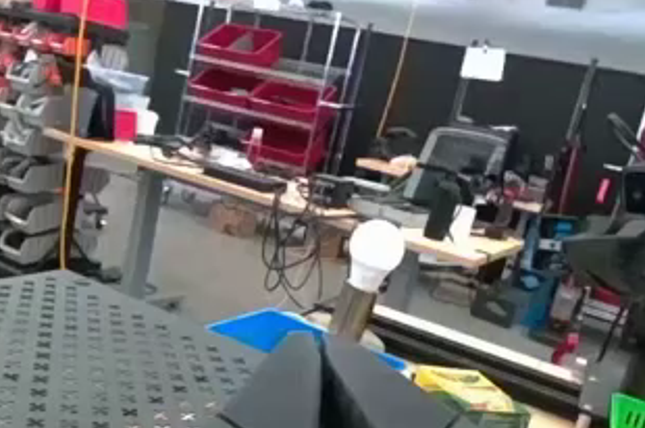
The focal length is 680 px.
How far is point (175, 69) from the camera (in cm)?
524.2
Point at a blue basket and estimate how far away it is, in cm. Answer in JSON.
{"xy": [261, 327], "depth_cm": 65.4}
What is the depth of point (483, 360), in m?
0.793
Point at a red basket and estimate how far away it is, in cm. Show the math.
Location: (238, 44)
Endpoints: (203, 38), (279, 50)
Size in pixels = sqrt((279 - 203)^2 + (50 - 38)^2) = 77 px
Real size ≈ 59.5 cm
Depth = focal length * real size / size in pixels = 680 * 59.5 / 77 = 525.5 cm
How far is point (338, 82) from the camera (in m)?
4.850
